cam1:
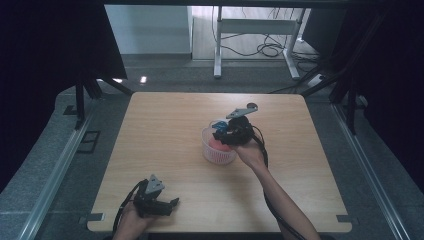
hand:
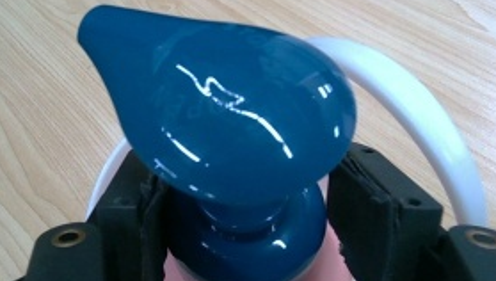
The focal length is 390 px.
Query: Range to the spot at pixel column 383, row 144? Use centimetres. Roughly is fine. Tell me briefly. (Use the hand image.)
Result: Looks like 26 centimetres.
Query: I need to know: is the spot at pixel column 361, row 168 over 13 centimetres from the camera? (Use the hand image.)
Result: no
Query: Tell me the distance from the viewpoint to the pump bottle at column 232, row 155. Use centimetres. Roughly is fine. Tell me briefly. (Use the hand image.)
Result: 6 centimetres or so.
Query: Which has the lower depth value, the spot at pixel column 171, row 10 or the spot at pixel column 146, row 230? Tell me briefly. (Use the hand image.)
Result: The nearer one is the spot at pixel column 146, row 230.
